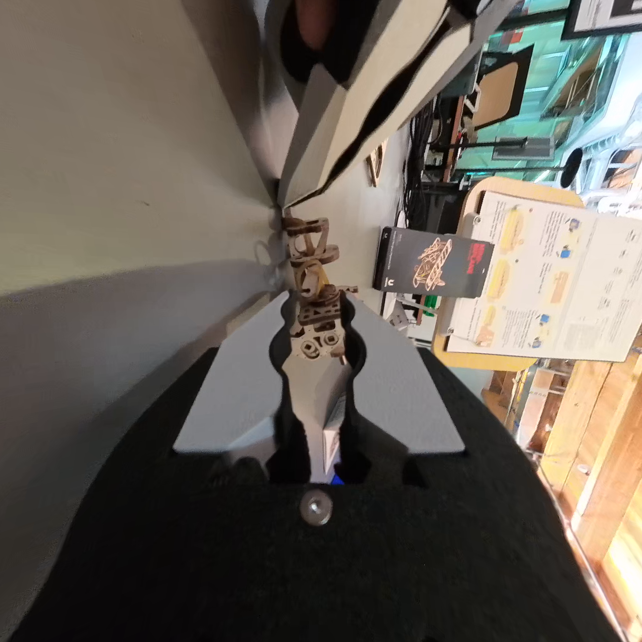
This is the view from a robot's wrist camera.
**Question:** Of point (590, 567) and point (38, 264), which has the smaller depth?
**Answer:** Point (38, 264)

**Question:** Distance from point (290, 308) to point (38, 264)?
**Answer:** 0.079 m

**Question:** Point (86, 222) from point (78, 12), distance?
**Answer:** 0.046 m

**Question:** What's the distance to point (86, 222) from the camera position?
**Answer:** 0.070 m

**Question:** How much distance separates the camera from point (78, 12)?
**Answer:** 0.061 m

